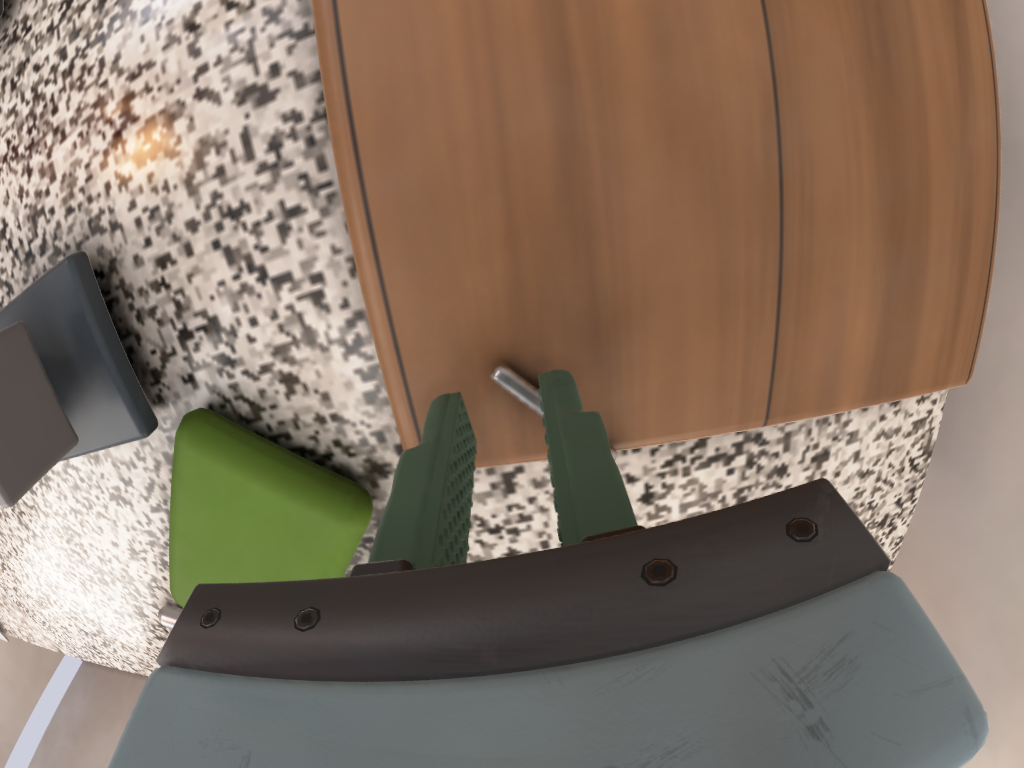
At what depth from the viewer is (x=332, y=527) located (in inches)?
7.39

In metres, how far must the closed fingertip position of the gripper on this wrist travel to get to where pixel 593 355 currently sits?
0.037

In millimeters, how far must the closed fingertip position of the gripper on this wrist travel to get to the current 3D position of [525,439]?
30

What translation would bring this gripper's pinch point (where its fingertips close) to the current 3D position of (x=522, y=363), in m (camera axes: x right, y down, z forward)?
(0.005, -0.015, 0.012)

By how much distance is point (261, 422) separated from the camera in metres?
0.195

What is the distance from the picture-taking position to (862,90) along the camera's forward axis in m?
0.118

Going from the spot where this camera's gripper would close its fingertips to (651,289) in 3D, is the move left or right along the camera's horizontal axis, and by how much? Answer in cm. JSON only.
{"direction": "right", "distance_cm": 4.9}

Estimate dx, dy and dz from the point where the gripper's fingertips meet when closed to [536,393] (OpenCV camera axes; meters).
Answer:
(0.010, -0.005, 0.012)

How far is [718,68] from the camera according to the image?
120 mm

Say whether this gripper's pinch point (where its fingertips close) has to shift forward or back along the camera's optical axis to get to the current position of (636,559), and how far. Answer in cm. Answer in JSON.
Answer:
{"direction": "back", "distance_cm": 9.4}

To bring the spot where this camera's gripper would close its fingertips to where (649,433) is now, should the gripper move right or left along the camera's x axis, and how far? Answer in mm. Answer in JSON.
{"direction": "right", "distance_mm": 55}

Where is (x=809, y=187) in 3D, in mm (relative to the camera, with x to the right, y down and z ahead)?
(106, -70, 136)

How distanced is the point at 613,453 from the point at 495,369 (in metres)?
0.056

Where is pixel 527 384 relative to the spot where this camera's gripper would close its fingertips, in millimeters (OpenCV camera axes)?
(7, -8, 11)

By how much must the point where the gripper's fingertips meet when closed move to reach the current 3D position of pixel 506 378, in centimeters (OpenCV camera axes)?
(0.0, -1.0, 0.8)

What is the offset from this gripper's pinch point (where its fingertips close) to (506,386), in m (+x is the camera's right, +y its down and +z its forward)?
(0.000, -0.007, 0.009)

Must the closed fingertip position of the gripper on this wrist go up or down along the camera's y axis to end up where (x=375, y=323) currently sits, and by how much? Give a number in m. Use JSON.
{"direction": "up", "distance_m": 0.029}

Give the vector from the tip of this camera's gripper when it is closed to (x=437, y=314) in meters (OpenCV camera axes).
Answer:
(-0.023, -0.031, 0.004)
